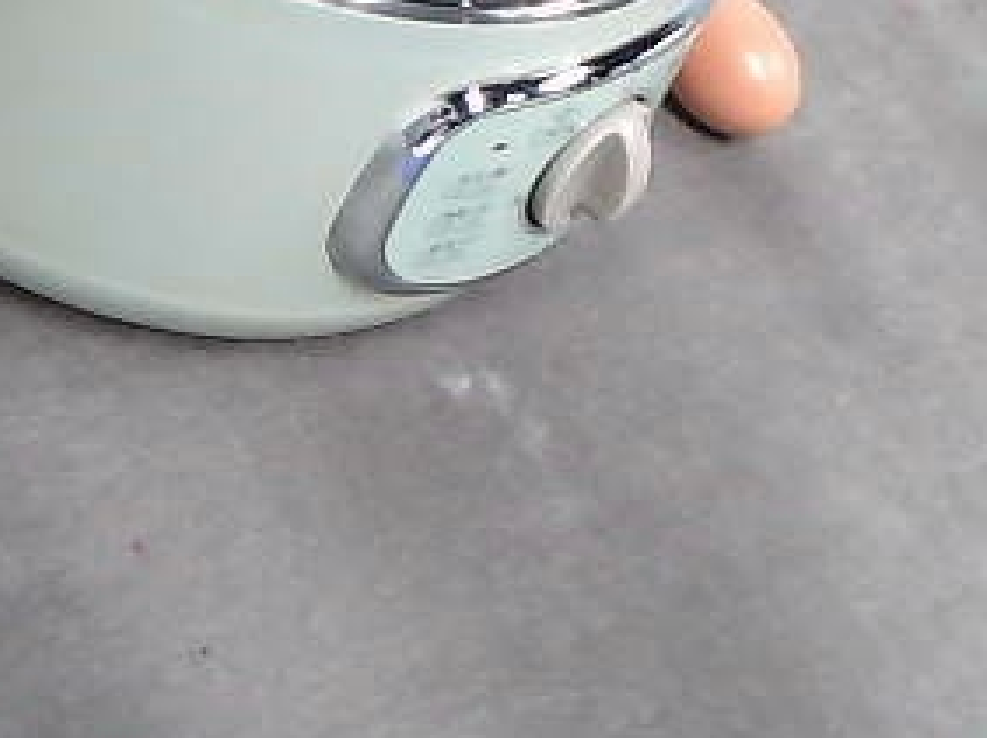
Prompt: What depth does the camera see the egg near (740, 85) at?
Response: 0.536 meters

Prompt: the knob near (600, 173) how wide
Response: 0.036 meters

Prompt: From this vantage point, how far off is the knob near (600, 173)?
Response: 0.383 meters

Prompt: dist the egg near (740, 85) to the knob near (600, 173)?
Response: 0.168 meters

